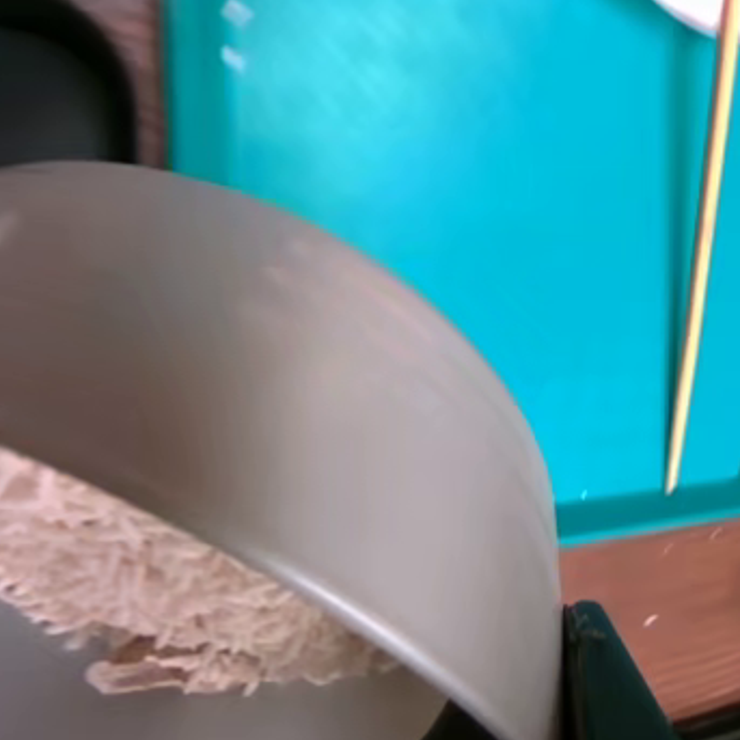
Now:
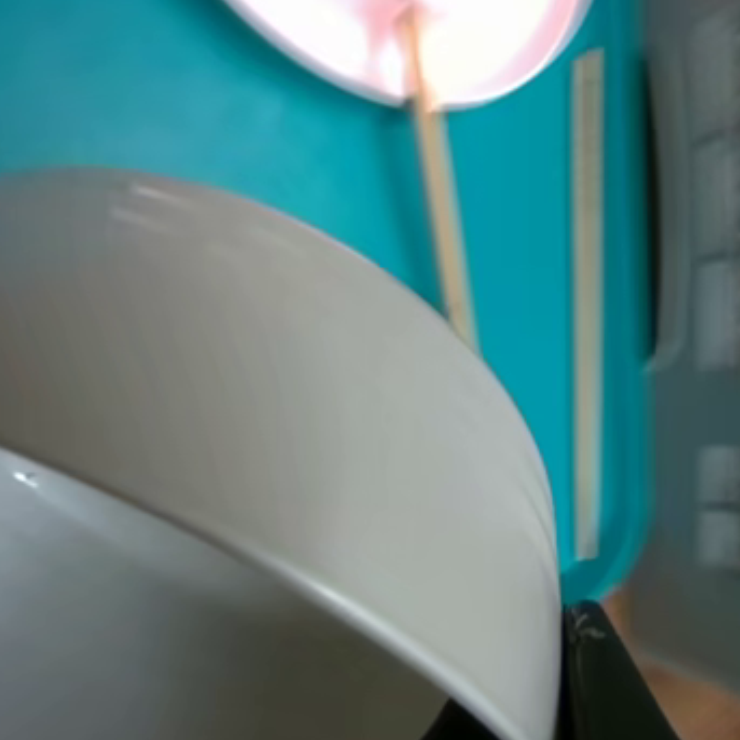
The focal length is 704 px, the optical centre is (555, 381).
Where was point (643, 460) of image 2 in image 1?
out of view
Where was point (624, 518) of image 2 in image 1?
out of view
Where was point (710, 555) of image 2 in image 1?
out of view
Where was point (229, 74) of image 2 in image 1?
out of view
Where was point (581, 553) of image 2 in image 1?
out of view
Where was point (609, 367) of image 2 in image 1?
out of view
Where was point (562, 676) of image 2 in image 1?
on the gripper
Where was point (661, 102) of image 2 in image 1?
out of view
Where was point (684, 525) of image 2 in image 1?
out of view
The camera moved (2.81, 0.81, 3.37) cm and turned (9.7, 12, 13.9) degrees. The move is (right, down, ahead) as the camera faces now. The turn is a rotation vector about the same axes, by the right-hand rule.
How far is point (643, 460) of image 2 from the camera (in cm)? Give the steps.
Match in image 1: out of view, so can't triangulate
Estimated depth ≈ 35.7 cm
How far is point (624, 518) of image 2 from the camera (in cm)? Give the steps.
Match in image 1: out of view, so can't triangulate
Estimated depth ≈ 35.8 cm
